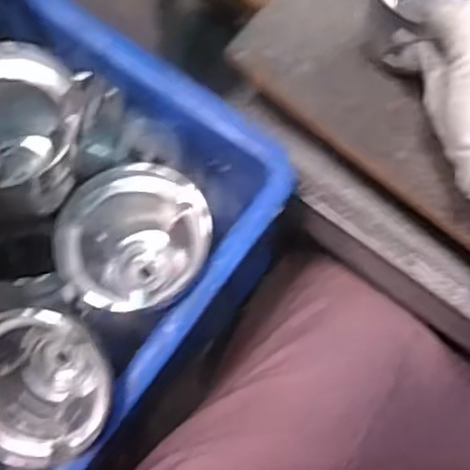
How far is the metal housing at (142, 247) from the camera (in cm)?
48.3
